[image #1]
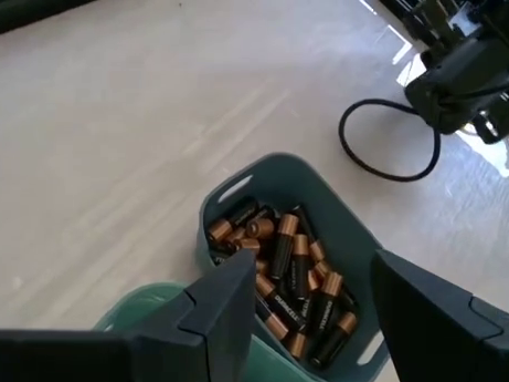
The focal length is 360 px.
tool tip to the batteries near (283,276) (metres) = 0.155
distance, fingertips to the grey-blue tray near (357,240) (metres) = 0.168
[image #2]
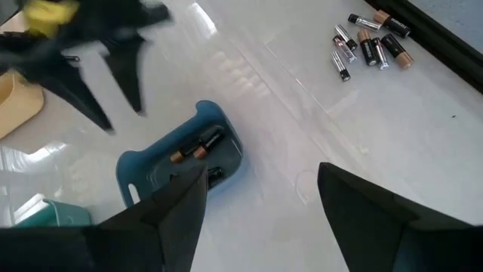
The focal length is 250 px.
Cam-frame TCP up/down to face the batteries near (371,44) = up
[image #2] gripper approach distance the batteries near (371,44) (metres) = 0.237
